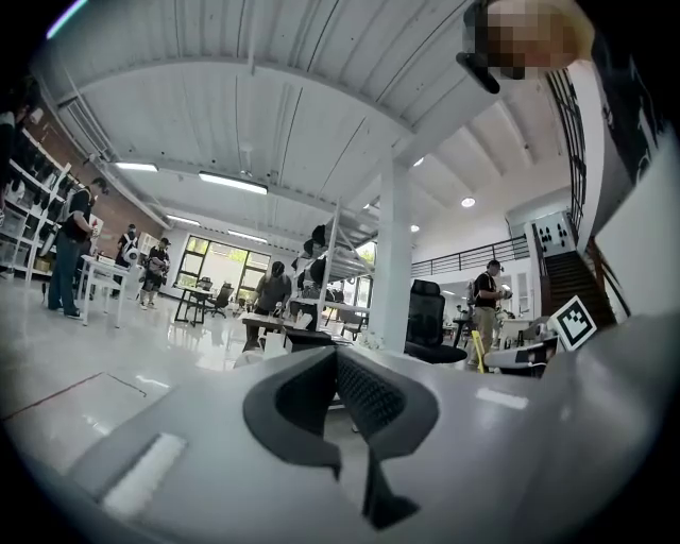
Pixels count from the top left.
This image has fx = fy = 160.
Question: What depth does the camera see point (282,172) at?
1) 2.43 meters
2) 0.59 meters
3) 4.95 meters
4) 1.20 meters
Answer: 1)

Question: Say the depth of point (361,126).
1) 0.76 meters
2) 1.52 meters
Answer: 2)

Question: Which lies at a shorter distance from the camera: point (285,219) or point (389,319)?
1) point (285,219)
2) point (389,319)
Answer: 2)

Question: Quick one: depth of point (440,352)?
1) 1.20 meters
2) 0.58 meters
3) 2.49 meters
Answer: 1)

Question: Looking at this photo, what's the depth of point (342,316)?
1) 1.24 meters
2) 2.37 meters
3) 8.60 meters
4) 4.51 meters
Answer: 2)

Question: please estimate depth for point (300,213)
1) 0.98 meters
2) 1.91 meters
3) 3.69 meters
Answer: 3)

Question: Please give distance of point (361,126) from point (440,352).
1) 2.54 meters
2) 1.22 meters
3) 0.59 meters
4) 0.28 meters
Answer: 1)

